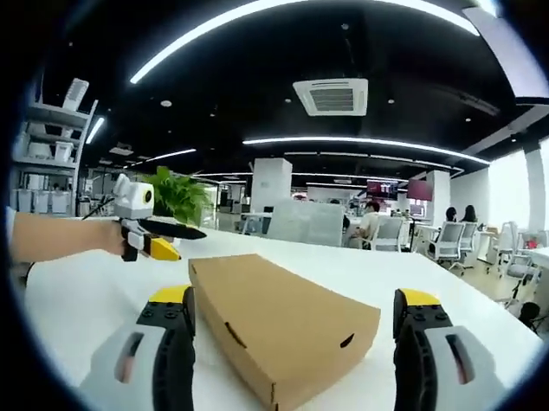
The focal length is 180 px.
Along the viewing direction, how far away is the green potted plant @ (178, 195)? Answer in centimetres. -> 64.4 cm, roughly.
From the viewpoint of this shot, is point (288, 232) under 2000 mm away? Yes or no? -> yes
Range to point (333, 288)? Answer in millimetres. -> 421 mm from the camera.
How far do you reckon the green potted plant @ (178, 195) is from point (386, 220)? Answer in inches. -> Around 90.6 in.
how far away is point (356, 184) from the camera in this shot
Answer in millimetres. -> About 4996 mm.
